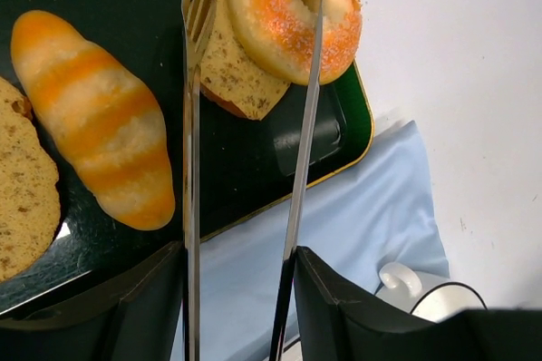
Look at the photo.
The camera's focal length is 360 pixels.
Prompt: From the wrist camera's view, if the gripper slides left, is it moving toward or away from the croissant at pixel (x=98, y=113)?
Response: Toward

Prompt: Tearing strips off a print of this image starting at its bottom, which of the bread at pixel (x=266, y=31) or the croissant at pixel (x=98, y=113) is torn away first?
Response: The croissant

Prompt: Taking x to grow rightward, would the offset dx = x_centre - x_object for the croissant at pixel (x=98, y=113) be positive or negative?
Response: Positive

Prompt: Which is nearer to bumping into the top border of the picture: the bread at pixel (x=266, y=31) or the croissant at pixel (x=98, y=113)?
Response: The bread

